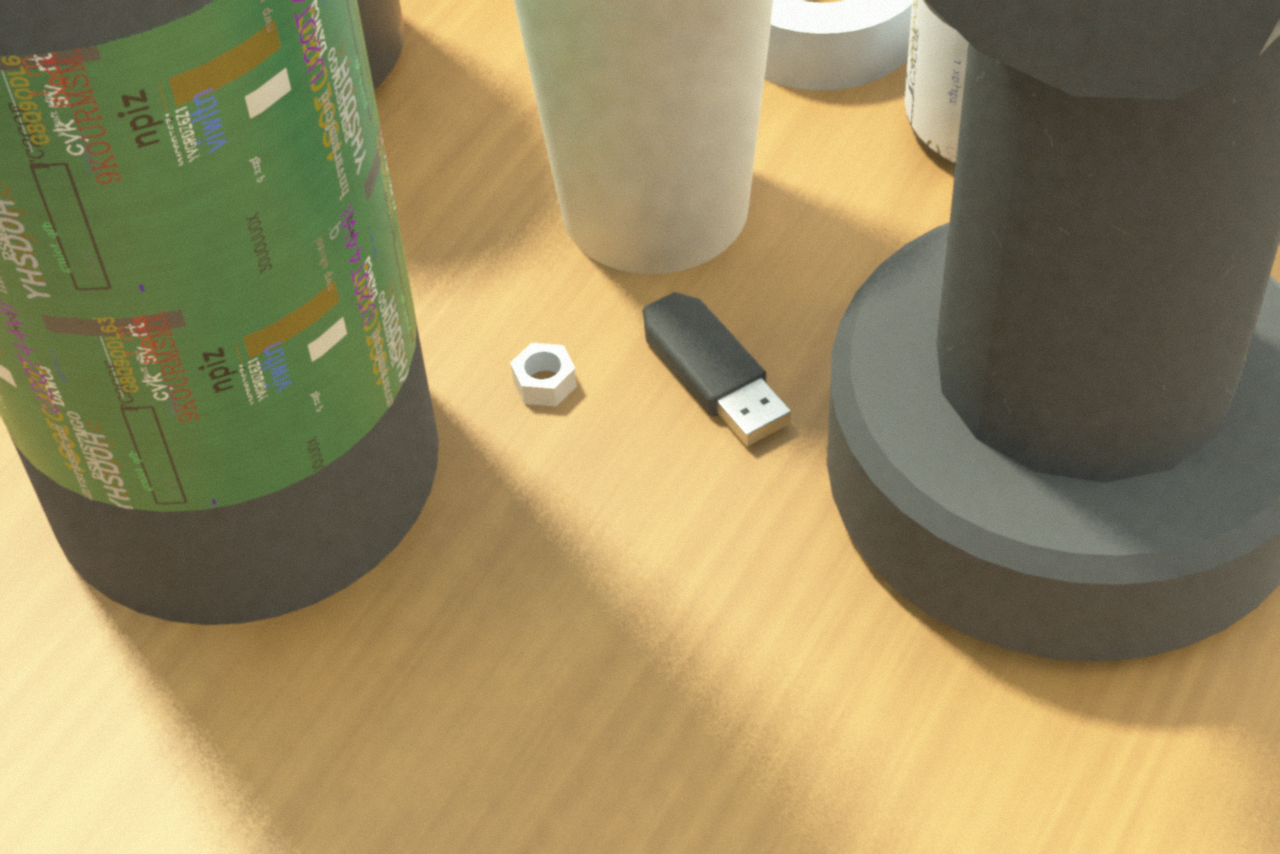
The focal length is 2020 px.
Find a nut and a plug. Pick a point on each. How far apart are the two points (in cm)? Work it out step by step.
Nut: pixel (543, 362), depth ≈ 46.7 cm
Plug: pixel (713, 366), depth ≈ 45.8 cm
Gap across the image ≈ 3.9 cm
Depth gap = 46.7 − 45.8 = 0.9 cm
Straight-line distance = √(gap across the image² + depth gap²) = √(3.9² + 0.9²) = 4.0 cm
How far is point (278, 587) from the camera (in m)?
0.421
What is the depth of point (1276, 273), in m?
0.479
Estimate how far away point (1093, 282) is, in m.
0.357
